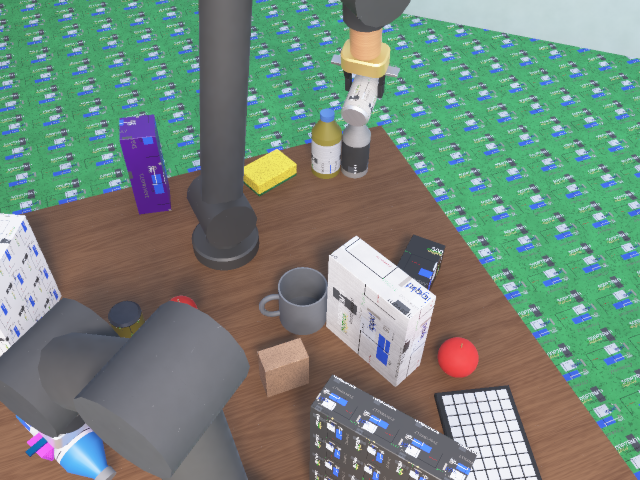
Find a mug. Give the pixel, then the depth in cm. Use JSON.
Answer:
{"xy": [300, 293], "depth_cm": 126.1}

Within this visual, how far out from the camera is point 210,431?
0.628 meters

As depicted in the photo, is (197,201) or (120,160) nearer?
(197,201)

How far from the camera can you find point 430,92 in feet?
10.393

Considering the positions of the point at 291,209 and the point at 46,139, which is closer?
the point at 291,209

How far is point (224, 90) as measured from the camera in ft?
3.421

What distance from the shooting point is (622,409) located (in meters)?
2.077

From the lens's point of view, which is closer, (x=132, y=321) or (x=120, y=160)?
(x=132, y=321)

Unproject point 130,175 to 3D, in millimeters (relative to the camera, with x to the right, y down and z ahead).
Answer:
(-377, -128, 1326)

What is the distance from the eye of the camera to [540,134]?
9.748 ft

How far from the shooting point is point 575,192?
2.726m

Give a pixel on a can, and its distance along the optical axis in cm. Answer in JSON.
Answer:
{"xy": [360, 100], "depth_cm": 118.6}

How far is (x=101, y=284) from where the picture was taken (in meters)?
1.284

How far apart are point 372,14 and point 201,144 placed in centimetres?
36.2

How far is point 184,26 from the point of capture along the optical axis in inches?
138.74

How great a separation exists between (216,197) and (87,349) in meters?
0.570

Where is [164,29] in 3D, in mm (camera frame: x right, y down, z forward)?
(-818, -1107, 3501)

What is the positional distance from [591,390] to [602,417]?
0.093 metres

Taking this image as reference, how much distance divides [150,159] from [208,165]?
0.680ft
